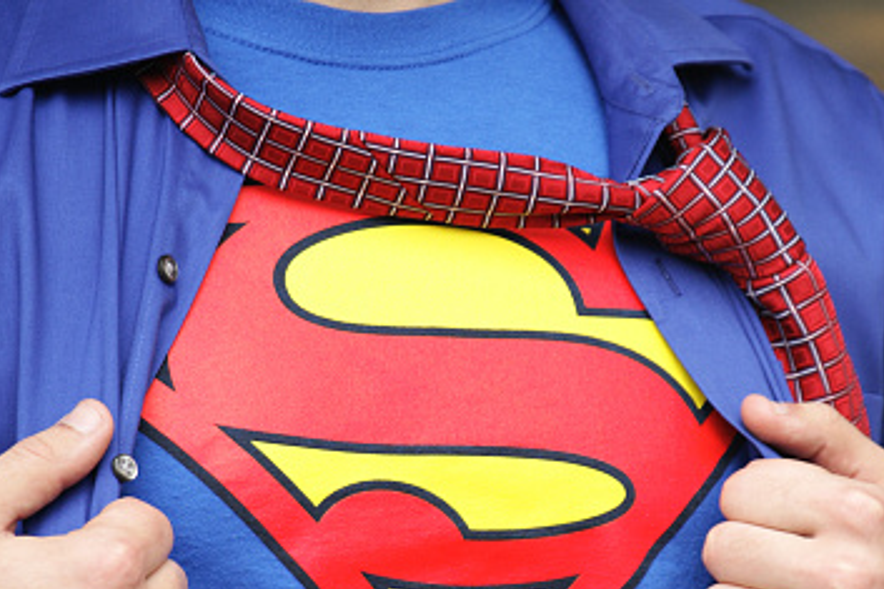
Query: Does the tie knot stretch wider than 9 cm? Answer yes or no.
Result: No
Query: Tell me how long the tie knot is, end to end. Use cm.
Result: 5.0
